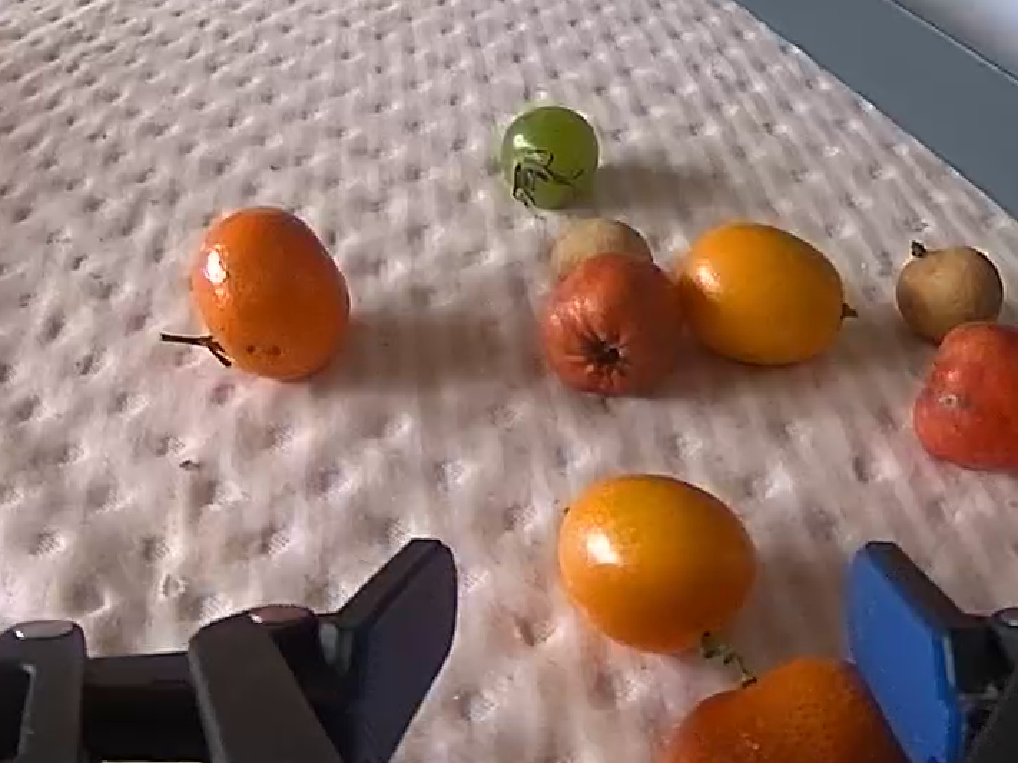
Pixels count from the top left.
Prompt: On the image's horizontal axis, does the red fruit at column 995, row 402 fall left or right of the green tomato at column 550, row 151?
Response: right

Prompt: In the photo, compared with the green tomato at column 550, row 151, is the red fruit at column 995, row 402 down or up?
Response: down

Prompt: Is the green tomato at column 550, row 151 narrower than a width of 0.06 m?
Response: yes

